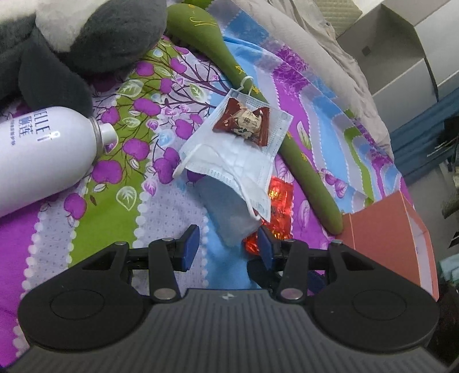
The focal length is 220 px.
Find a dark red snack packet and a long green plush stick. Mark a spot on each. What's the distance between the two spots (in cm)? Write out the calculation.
Dark red snack packet: pixel (249, 124), depth ≈ 24.3 cm
Long green plush stick: pixel (190, 25), depth ≈ 25.4 cm
Gap in the image plane ≈ 18.4 cm
Depth gap = 25.4 − 24.3 = 1.1 cm
Total distance = √(gap in the image plane² + depth gap²) = √(18.4² + 1.1²) = 18.4 cm
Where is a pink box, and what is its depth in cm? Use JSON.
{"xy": [387, 232], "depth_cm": 21.6}
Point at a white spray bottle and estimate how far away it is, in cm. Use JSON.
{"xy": [50, 148], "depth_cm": 9.4}
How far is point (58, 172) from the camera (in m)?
0.105
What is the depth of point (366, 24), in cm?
123.6
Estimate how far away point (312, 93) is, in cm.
41.8
